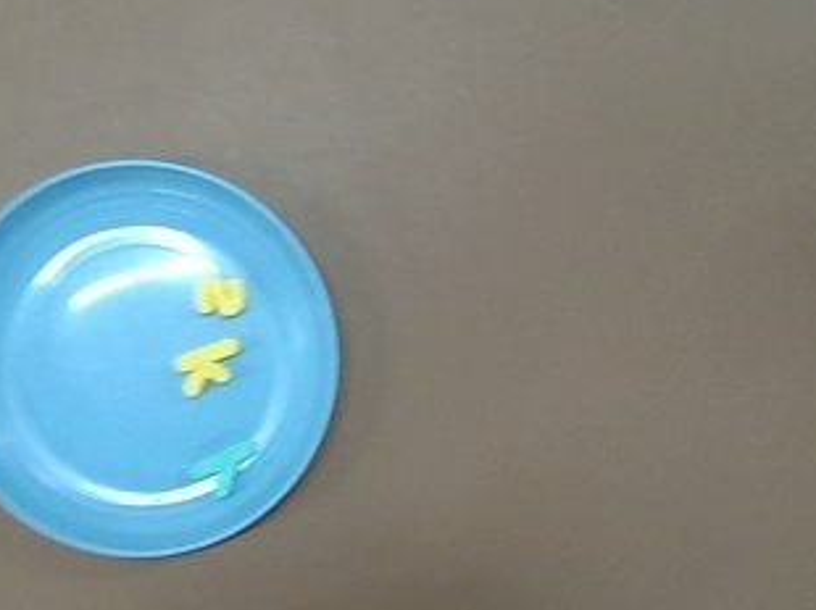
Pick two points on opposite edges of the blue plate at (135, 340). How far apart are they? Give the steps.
Physical size: about 19.8 cm
Edges: (136, 161), (136, 556)
Apparent size = 556 - 161 = 395 px
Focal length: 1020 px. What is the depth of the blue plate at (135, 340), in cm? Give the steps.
Distance = focal length * physical size / apparent size = 1020 * 19.8 / 395 = 51.1 cm
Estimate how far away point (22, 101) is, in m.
0.522
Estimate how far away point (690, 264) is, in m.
0.540
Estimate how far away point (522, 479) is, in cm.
54.3
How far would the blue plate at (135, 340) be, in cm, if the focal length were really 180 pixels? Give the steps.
Distance = focal length * physical size / apparent size = 180 * 19.8 / 395 = 9.0 cm
